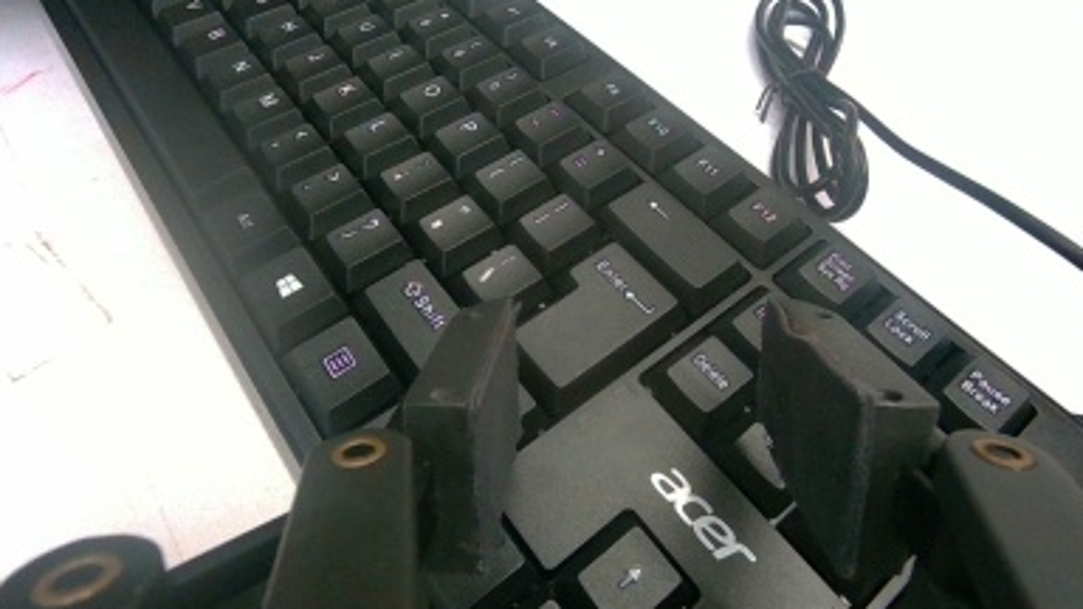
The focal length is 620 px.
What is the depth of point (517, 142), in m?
0.16
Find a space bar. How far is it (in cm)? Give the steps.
Position in the image: (193, 148)
Endpoints: (127, 101), (178, 65)
Size in pixels = sqrt((178 - 127)^2 + (101 - 65)^2) = 62 px
Actual size ≈ 1.7 cm
Distance from the camera = focal length * actual size / size in pixels = 620 * 1.7 / 62 = 17.0 cm
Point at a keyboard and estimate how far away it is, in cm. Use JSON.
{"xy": [410, 162], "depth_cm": 15.3}
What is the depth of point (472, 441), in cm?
7.1
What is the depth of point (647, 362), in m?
0.13
